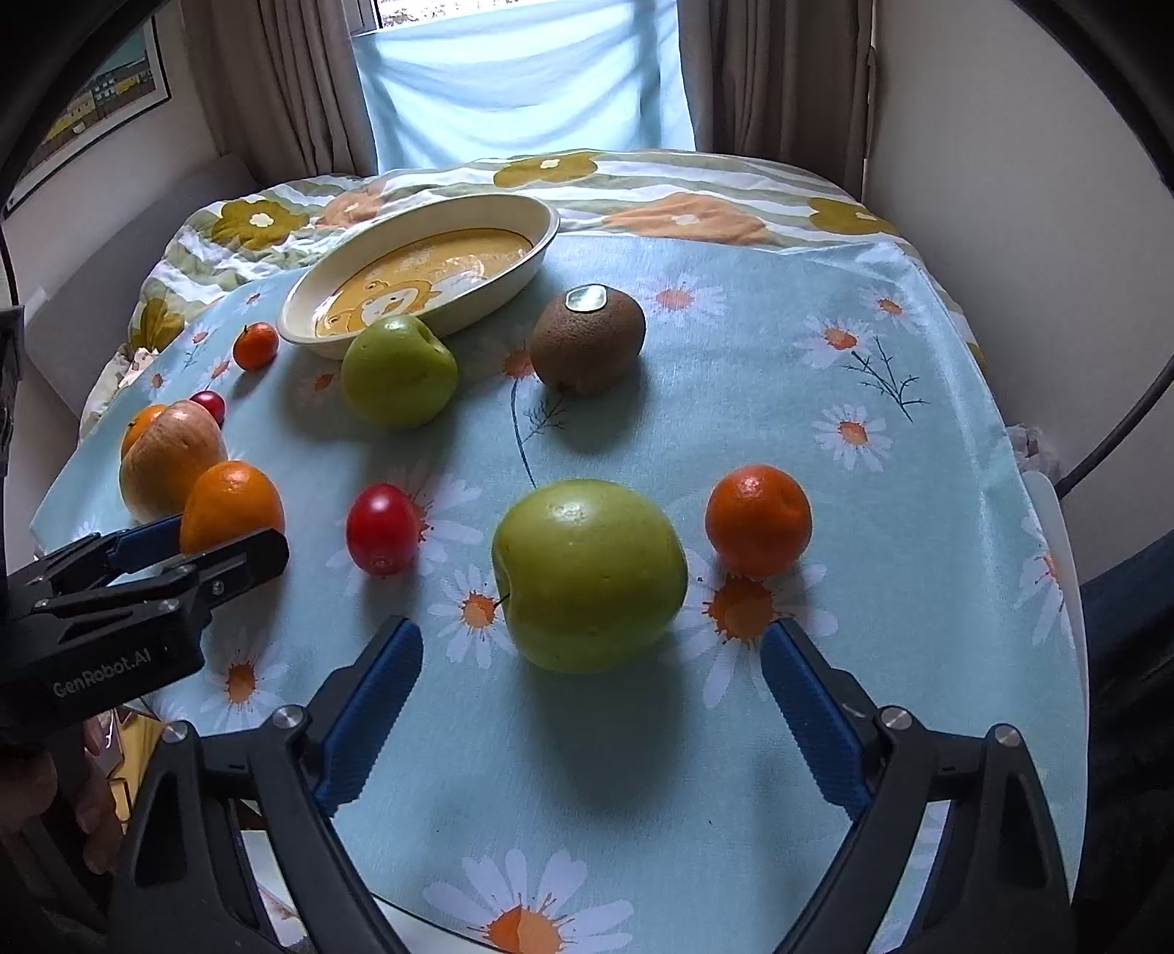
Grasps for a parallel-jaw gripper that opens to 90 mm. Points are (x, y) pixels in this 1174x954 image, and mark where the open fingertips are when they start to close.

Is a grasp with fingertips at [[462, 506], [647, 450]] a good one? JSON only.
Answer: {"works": false, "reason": "misses"}

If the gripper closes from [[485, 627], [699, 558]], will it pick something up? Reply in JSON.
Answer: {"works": true}

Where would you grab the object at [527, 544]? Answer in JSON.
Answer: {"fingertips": [[473, 614], [711, 561]]}

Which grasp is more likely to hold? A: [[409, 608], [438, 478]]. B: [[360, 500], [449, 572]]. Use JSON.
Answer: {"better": "B", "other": "slips"}

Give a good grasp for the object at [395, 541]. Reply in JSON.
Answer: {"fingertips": [[344, 589], [440, 495]]}

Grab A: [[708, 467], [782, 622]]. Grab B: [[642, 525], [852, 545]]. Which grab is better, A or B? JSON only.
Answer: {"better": "A", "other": "blocked"}

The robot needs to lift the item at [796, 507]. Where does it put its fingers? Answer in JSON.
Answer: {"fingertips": [[679, 500], [826, 570]]}

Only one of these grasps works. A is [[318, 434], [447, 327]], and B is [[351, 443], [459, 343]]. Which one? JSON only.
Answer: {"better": "B", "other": "slips"}

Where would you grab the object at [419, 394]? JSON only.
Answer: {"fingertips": [[337, 429], [474, 352]]}

